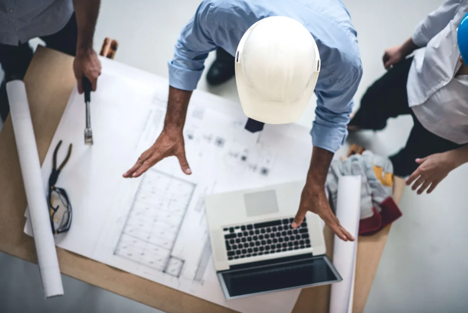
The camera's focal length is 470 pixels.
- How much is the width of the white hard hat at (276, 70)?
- around 0.20 meters
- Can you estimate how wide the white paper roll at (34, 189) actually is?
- around 0.06 meters
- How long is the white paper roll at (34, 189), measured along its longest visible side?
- around 0.71 meters
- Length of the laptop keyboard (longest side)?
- around 0.28 meters
